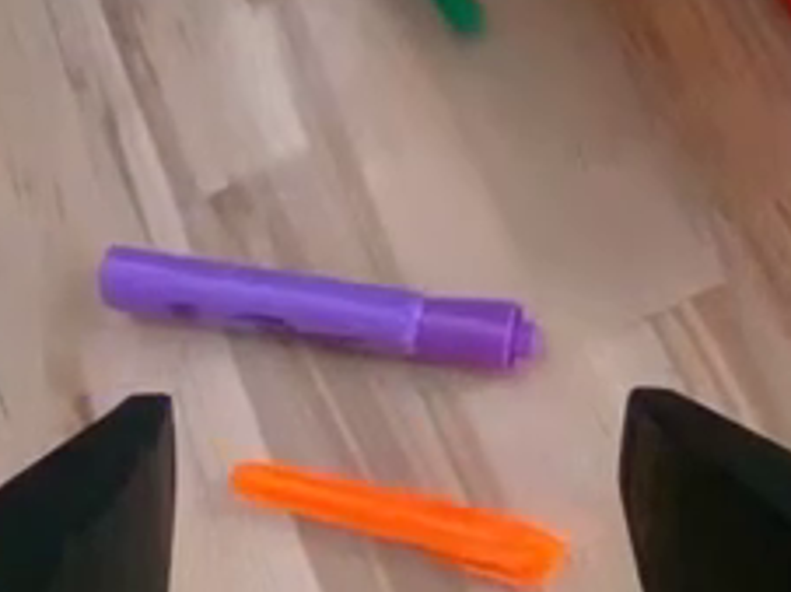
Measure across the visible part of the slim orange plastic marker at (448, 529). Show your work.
Physical size ≈ 8.5 cm
Edges: (242, 463), (562, 566)
Size in pixels = √((562 − 242)² + (566 − 463)²) = 336 px
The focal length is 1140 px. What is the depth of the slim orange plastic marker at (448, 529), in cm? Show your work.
Distance from the camera = focal length × physical size / size in pixels = 1140 × 8.5 / 336 = 28.8 cm
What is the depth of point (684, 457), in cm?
9.0
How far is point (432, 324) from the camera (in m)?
0.289
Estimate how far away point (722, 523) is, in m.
0.085
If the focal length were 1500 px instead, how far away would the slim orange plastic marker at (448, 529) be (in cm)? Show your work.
Distance from the camera = focal length × physical size / size in pixels = 1500 × 8.5 / 336 = 37.9 cm
